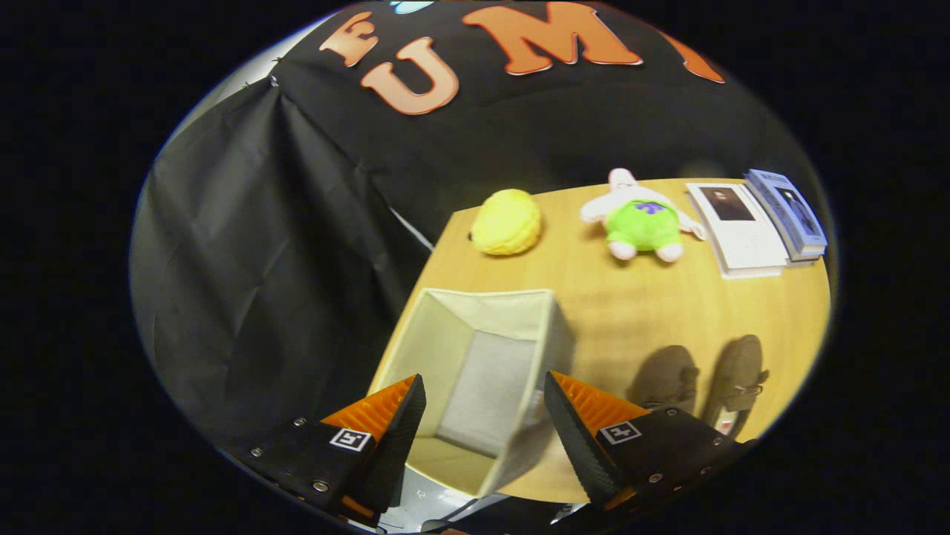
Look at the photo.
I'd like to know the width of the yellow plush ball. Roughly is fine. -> about 15 cm
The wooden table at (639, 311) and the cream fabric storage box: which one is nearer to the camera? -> the wooden table
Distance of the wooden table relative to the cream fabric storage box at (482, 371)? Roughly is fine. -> about 28 cm
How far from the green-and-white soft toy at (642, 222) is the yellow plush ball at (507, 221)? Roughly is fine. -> about 25 cm
